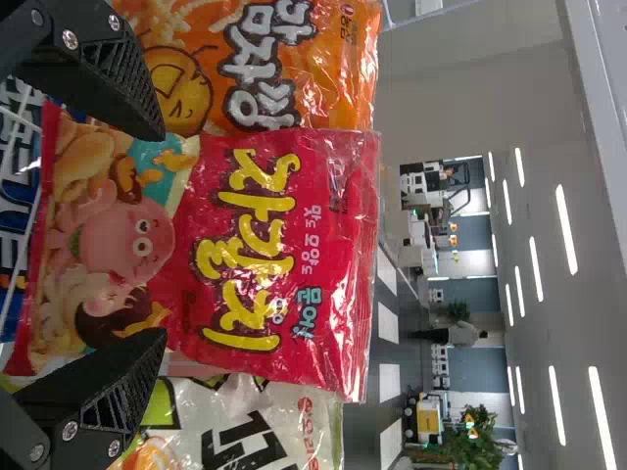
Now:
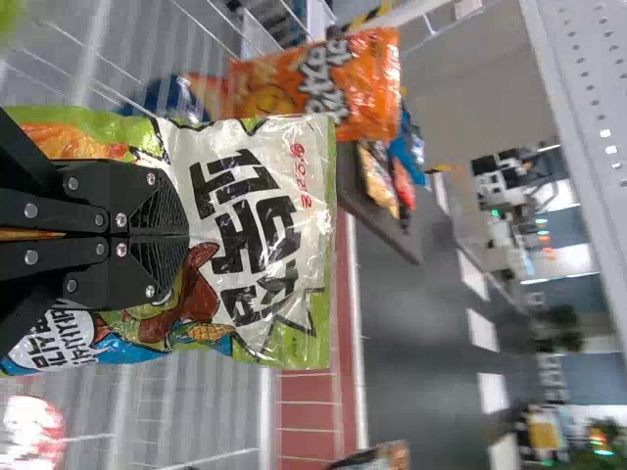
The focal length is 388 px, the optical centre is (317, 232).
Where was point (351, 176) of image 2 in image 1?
hidden
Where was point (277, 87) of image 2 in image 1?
[186, 55]
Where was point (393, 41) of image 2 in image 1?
[373, 23]
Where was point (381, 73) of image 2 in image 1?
[354, 70]
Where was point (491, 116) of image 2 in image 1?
[432, 123]
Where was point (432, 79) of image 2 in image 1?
[381, 74]
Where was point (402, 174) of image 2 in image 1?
hidden
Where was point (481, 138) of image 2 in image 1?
[419, 143]
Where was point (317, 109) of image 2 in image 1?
[248, 107]
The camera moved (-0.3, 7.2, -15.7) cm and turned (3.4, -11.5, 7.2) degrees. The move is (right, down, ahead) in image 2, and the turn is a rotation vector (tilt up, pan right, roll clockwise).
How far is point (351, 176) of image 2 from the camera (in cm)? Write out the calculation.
In image 1: hidden, so can't triangulate
Depth ≈ 124.0 cm
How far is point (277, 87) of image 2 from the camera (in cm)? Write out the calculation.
In image 1: (186, 55)
Lens distortion: small
Without the rotation = (186, 55) rotated by (-3.4, 11.5, -7.2) degrees = (252, 102)
Disparity in x = 252 − 277 = -25 px
Pixels from centre = 252 − 317 = -65 px
Depth = (focal length × move right − pixels from centre × move ahead) / disparity = (388 × (-0.3) − (-65) × (-15.7)) / (-25) = (-116.4 − 1020.5) / (-25) = -1136.9 / (-25) = 45.5 cm
